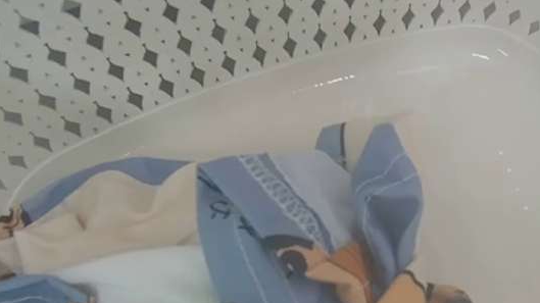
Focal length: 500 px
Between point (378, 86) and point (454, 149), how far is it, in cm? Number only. 4.0
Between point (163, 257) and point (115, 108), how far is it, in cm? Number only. 7.6
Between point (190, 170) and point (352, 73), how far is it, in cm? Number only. 7.9
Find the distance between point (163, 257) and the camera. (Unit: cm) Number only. 13.8
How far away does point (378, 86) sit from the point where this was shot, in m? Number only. 0.207
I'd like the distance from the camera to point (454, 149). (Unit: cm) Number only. 19.7
